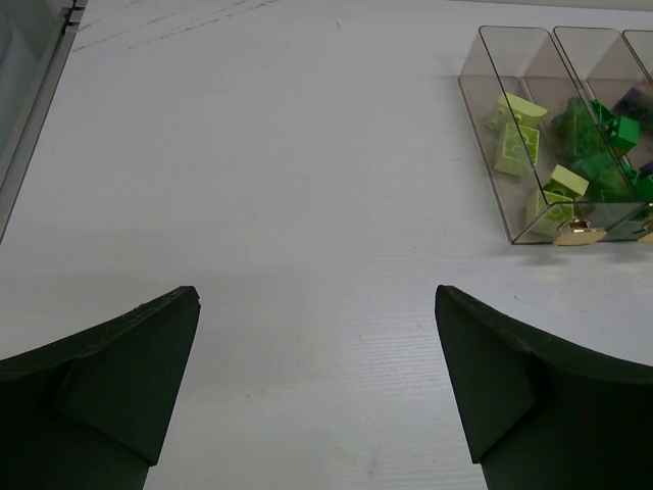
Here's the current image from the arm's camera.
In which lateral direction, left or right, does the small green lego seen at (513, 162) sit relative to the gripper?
right

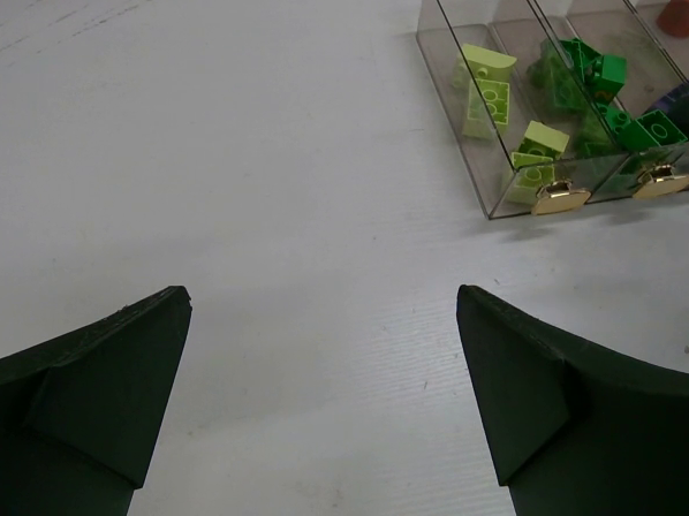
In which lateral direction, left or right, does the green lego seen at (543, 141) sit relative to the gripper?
right

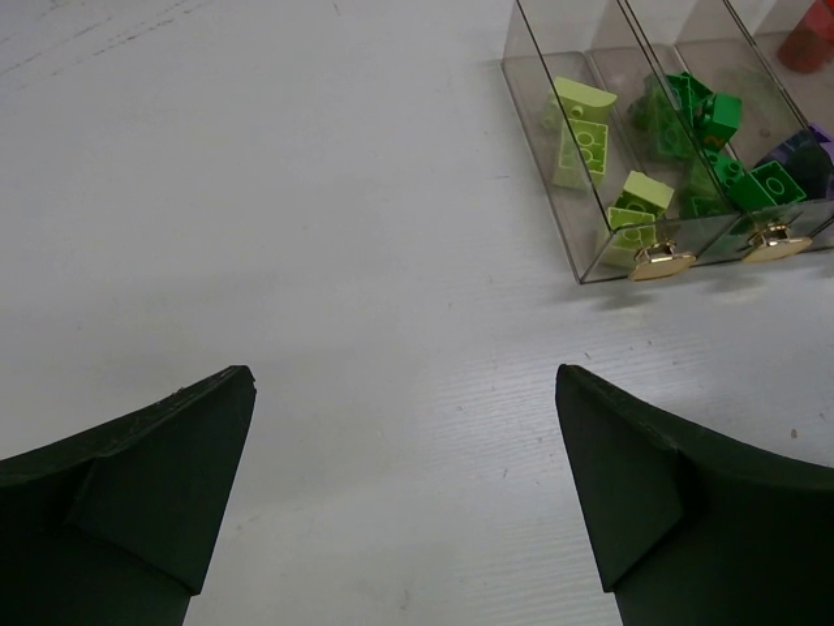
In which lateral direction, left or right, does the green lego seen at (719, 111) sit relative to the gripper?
right

